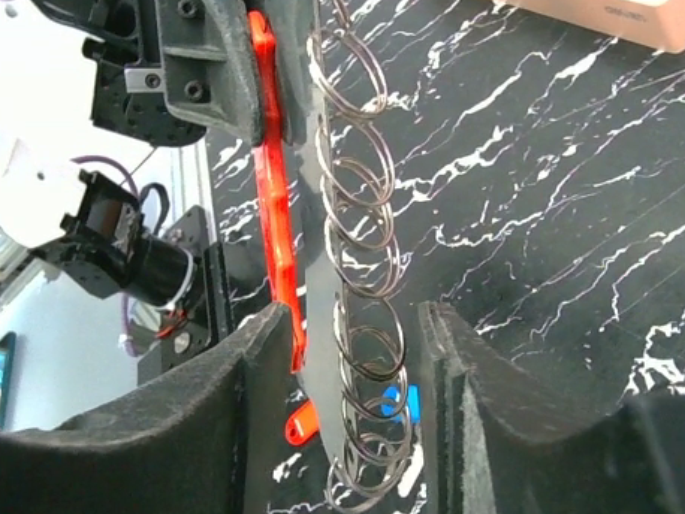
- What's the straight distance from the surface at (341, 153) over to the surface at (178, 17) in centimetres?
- 31.7 cm
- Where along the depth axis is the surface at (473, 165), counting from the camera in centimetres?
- 41.2 cm
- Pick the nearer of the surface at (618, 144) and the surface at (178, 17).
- the surface at (178, 17)
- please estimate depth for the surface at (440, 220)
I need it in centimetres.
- 41.0 cm
